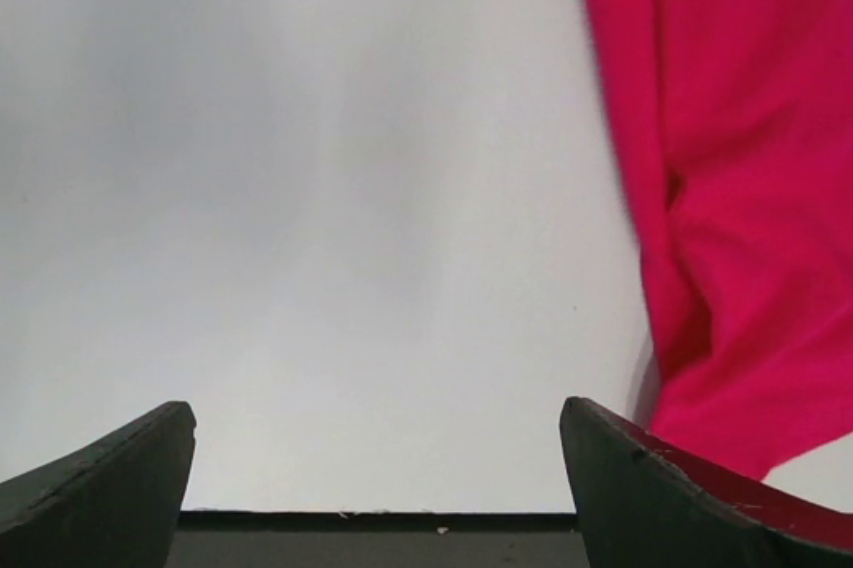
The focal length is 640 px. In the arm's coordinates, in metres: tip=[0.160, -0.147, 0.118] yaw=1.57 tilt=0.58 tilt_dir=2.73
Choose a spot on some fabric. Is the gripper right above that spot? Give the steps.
Fabric: at (749, 53)
Going straight down, the gripper lands at: (304, 286)
Error right in the picture ≈ 0.182 m
Error up in the picture ≈ 0.086 m
Picture right, in the arm's axes = (cos(yaw), sin(yaw)) = (cos(1.57), sin(1.57)) = (0.001, 1.000)
Picture up, in the arm's axes = (-sin(yaw), cos(yaw)) = (-1.000, 0.001)
Move = error right × picture right + error up × picture up = 0.182 × (0.001, 1.000) + 0.086 × (-1.000, 0.001) = (-0.086, 0.182) m
New position = tip + move = (0.160, -0.147) + (-0.086, 0.182) = (0.074, 0.035) m
Distance to move = √((-0.086)² + 0.182²) = 0.201 m
Lined up (within 0.02 m)? 0.201 ≥ 0.02, so no
